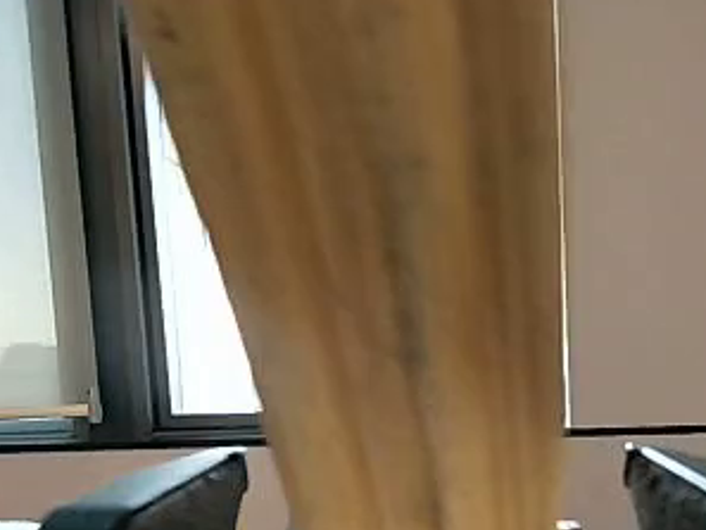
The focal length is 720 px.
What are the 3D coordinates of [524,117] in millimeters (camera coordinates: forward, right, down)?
(73, 17, -14)

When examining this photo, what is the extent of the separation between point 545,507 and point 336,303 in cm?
4.0

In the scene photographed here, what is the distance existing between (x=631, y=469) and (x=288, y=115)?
0.07 metres

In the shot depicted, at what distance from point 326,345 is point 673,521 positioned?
0.159 ft

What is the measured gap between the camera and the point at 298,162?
0.244 ft

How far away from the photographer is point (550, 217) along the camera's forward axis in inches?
3.04

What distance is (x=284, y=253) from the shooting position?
78mm

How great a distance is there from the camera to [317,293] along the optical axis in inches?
3.11

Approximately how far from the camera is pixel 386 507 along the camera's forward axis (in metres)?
0.09

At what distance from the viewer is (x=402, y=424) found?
0.08 m

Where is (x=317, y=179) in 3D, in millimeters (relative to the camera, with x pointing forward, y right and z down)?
(75, -3, -8)

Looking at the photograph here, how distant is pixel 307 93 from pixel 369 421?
0.118 ft

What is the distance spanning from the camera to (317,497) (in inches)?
3.54

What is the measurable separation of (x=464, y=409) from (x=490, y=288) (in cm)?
1.5

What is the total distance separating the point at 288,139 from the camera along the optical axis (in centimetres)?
7.4

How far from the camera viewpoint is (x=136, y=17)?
2.85 inches

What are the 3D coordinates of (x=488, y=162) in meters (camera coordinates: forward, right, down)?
(0.074, 0.013, -0.010)

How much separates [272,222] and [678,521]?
5.9cm
